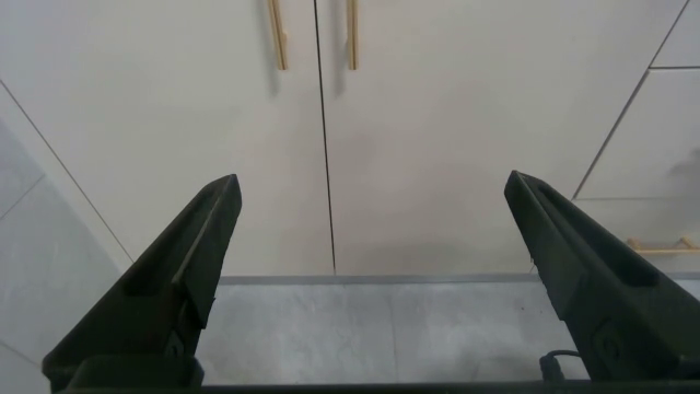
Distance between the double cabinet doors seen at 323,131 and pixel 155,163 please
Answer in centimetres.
26.0 cm
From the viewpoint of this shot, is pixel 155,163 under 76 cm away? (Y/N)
Y
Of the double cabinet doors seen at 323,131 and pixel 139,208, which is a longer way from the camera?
pixel 139,208
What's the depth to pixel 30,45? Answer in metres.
0.416 m
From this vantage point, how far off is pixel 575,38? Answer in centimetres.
40.6 cm
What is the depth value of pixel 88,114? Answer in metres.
0.479 m
